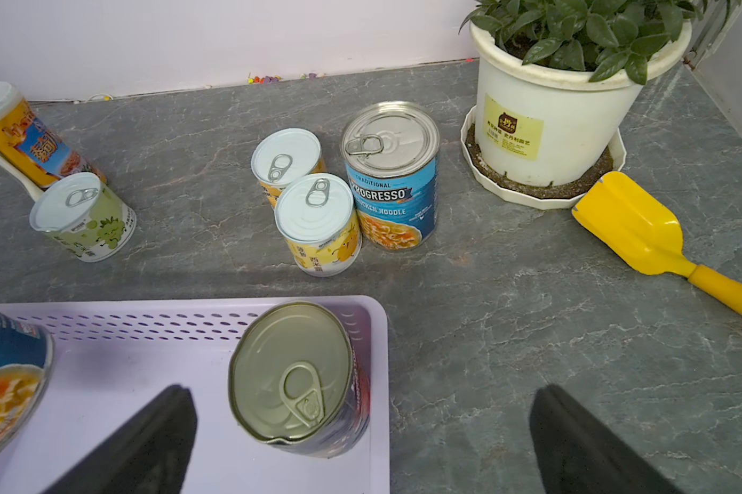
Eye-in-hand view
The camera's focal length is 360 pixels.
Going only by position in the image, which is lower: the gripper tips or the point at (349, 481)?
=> the point at (349, 481)
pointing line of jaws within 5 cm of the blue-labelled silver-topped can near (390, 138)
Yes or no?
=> yes
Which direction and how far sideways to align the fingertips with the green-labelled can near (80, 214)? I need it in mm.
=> left: 290 mm
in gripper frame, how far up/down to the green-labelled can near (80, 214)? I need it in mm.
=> down: 86 mm
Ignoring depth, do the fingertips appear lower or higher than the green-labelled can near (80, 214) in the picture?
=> lower
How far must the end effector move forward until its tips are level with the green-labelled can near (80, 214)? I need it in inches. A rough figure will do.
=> ~10 in
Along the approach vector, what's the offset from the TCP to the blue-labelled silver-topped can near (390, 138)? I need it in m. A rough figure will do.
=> ~0.24 m
